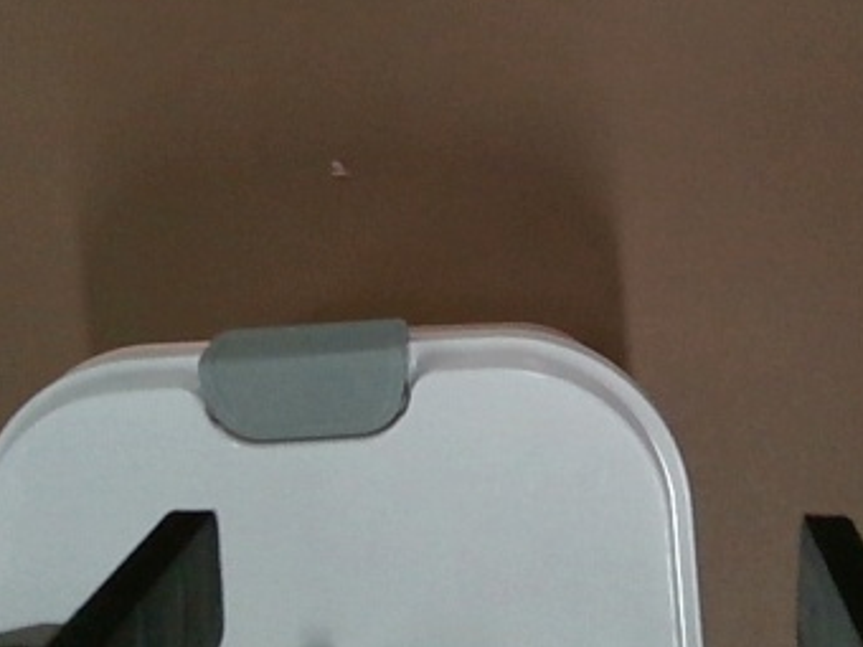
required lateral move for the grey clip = Left
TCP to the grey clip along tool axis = 13.8 cm
